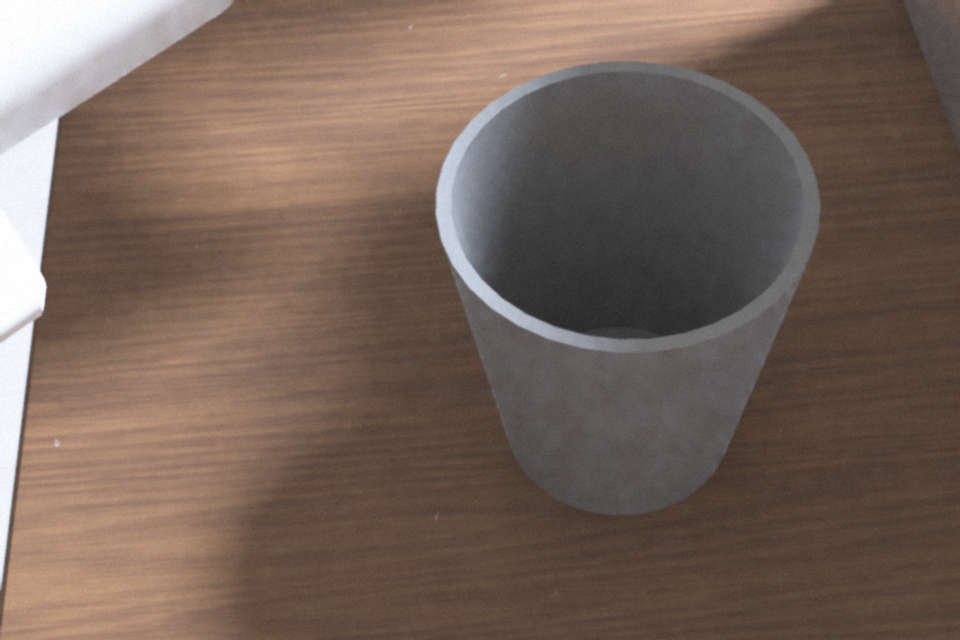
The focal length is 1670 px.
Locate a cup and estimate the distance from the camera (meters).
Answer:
[625, 255], 0.389 meters

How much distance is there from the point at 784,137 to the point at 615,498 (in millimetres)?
89

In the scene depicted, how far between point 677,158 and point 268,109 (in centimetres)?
14.1

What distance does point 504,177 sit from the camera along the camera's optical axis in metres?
0.358

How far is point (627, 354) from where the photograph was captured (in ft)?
1.014

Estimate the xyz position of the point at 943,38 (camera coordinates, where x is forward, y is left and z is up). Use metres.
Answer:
(0.427, -0.119, 0.072)

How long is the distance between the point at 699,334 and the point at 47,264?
0.195m

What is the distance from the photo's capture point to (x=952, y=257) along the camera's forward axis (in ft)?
1.374

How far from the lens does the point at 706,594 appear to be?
36.6 centimetres

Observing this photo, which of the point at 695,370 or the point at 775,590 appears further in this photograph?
the point at 775,590

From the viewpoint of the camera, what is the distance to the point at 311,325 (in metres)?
0.415

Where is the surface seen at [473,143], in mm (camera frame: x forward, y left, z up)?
(343, 1, 36)

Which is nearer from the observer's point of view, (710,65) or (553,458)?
(553,458)

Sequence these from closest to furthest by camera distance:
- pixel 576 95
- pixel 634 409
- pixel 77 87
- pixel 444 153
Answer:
pixel 77 87 → pixel 634 409 → pixel 576 95 → pixel 444 153

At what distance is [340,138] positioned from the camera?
17.80 inches

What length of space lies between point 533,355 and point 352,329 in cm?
10.2

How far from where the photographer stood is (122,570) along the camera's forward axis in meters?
0.376

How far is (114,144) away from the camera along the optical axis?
1.491ft
